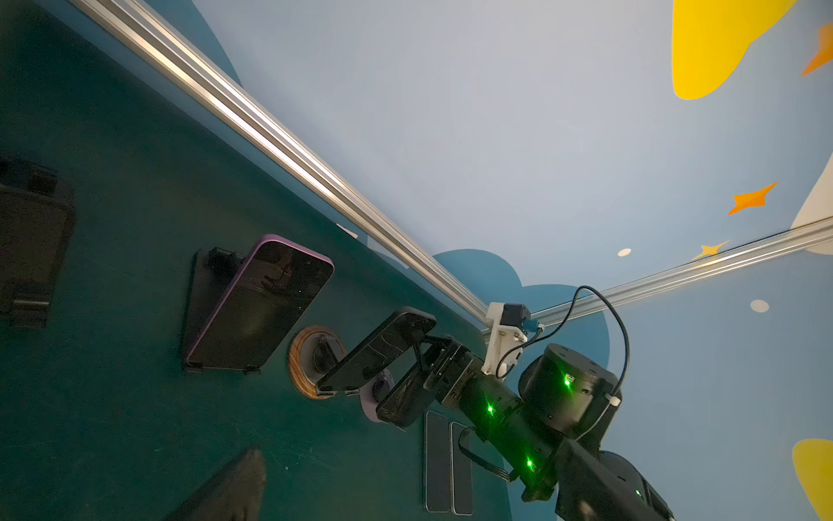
lateral offset of the purple phone located at 282,275 from the gripper fingers?
Answer: Left: 0.106 m
With 0.07 m more along my pointing direction, would I still be short of the purple phone located at 282,275? Return a boolean.
Answer: True
